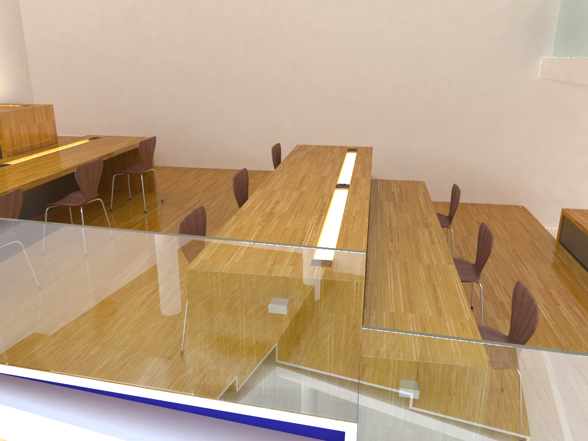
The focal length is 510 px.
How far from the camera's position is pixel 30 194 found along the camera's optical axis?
4719mm

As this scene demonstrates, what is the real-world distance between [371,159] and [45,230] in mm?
2912

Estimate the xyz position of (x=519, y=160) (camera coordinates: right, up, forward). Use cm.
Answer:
(277, 73, 623)

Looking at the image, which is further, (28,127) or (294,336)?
(28,127)

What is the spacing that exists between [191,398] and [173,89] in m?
5.12

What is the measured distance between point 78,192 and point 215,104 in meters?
2.87

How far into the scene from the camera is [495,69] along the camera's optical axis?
5968 millimetres

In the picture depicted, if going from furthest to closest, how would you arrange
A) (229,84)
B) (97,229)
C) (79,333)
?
(229,84)
(79,333)
(97,229)

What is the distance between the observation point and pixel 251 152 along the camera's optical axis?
673cm

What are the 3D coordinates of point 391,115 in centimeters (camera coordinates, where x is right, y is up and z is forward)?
(121, 130, 631)

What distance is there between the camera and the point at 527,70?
5916 millimetres

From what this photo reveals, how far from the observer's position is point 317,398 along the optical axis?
2159 millimetres

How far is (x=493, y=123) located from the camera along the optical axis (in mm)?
6152

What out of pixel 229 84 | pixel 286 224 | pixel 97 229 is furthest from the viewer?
pixel 229 84

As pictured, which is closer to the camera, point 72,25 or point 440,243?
point 440,243

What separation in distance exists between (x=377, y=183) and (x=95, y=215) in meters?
2.73

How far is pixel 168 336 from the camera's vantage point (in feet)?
7.36

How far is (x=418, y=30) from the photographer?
19.6 ft

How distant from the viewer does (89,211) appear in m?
4.98

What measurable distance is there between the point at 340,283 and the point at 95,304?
112cm

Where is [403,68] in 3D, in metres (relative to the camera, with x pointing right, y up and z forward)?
(1.32, 1.83, 6.12)

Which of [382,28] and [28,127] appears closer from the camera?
[28,127]

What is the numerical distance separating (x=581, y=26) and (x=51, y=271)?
5.24 meters
